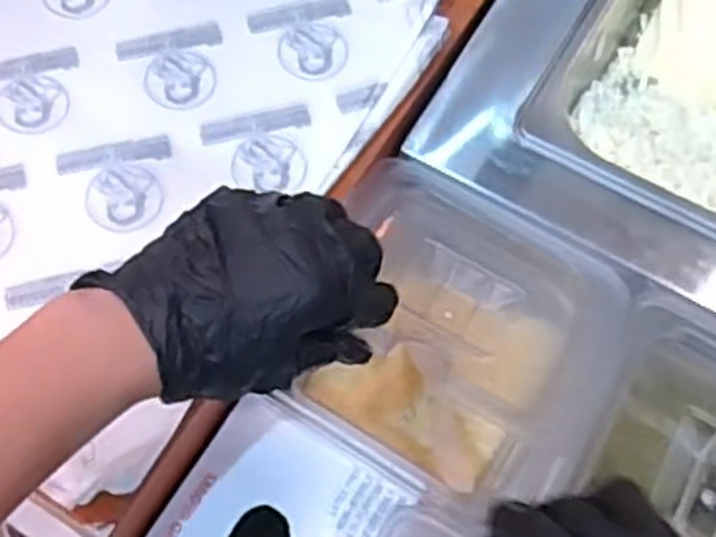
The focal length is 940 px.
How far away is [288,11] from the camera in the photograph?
1.849ft

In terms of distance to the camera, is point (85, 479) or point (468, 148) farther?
point (468, 148)

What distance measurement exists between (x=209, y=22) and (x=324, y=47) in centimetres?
7.1

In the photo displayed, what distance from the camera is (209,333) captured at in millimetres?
353

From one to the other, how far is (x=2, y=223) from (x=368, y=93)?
216 mm

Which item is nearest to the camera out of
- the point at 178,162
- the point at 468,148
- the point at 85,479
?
the point at 85,479

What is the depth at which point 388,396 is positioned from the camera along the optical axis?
1.872 ft

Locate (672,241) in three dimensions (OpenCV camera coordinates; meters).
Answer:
(0.175, -0.016, 0.548)

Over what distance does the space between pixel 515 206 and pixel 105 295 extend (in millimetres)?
280

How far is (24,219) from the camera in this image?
1.587 ft

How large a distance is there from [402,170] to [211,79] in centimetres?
12.3

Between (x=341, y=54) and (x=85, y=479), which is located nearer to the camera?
(x=85, y=479)

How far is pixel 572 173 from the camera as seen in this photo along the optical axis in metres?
0.560

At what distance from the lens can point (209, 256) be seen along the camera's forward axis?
363 mm

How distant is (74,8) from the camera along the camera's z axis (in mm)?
549

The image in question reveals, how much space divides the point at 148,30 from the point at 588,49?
0.269 m

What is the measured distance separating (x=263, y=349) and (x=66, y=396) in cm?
7.5

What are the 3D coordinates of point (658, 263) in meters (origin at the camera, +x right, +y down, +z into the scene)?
(0.166, -0.004, 0.545)

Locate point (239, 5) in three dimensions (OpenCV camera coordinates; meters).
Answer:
(-0.073, -0.160, 0.562)

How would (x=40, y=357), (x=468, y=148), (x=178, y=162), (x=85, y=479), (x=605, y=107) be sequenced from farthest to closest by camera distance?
(x=605, y=107), (x=468, y=148), (x=178, y=162), (x=85, y=479), (x=40, y=357)

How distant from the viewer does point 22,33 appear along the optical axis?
1.758 feet

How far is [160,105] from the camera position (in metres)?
0.523

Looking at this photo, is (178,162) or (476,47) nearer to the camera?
(178,162)
